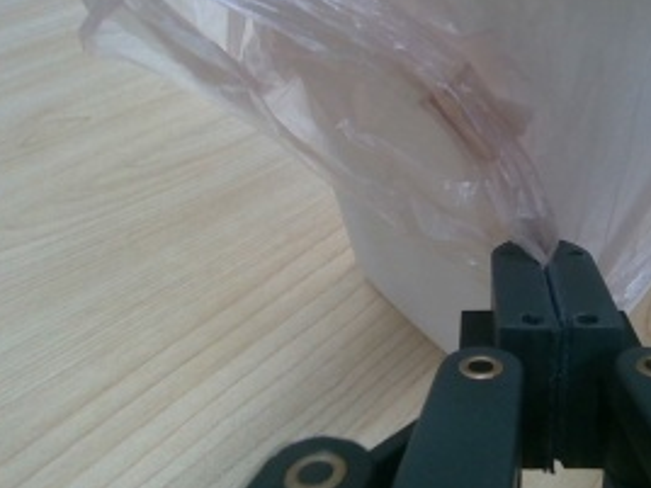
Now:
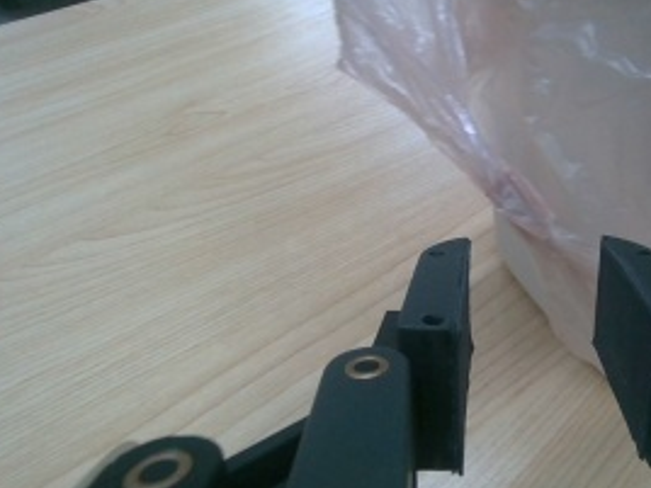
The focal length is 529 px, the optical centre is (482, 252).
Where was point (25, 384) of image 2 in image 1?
out of view
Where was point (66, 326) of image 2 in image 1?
out of view
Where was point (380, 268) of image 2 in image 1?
[268, 270]
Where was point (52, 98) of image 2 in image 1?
out of view
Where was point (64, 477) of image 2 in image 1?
out of view
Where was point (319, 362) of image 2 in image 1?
[205, 374]
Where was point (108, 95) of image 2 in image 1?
out of view
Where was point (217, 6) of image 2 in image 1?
[76, 2]
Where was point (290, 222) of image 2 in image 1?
[168, 230]
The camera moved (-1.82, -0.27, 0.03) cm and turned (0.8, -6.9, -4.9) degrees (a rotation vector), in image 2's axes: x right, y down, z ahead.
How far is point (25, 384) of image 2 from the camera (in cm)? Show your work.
Same point in image 1: out of view, so can't triangulate
Depth by eye ≈ 19.1 cm
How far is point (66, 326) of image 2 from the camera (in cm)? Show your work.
Same point in image 1: out of view, so can't triangulate
Depth by eye ≈ 20.6 cm
